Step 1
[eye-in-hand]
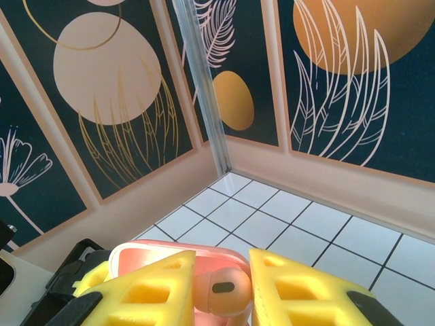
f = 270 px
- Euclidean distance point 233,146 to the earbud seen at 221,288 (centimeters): 80.5
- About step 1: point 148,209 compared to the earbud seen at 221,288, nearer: earbud seen at 221,288
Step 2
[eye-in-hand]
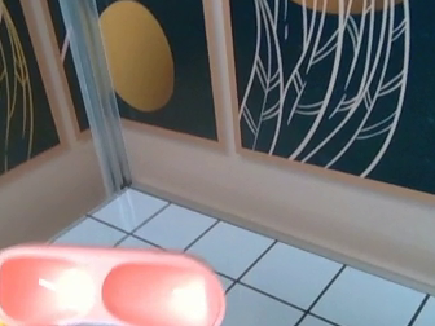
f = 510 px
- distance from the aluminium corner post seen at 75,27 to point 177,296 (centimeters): 76.1
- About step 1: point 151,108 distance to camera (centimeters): 73.1
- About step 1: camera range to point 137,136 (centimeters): 72.5
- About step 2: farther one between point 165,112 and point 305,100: point 165,112
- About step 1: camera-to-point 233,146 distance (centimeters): 87.9
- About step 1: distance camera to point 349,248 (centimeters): 53.4
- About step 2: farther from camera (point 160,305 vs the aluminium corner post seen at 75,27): aluminium corner post seen at 75,27
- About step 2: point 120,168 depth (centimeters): 93.8
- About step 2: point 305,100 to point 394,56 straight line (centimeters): 11.9
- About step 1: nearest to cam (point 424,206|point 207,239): point 424,206
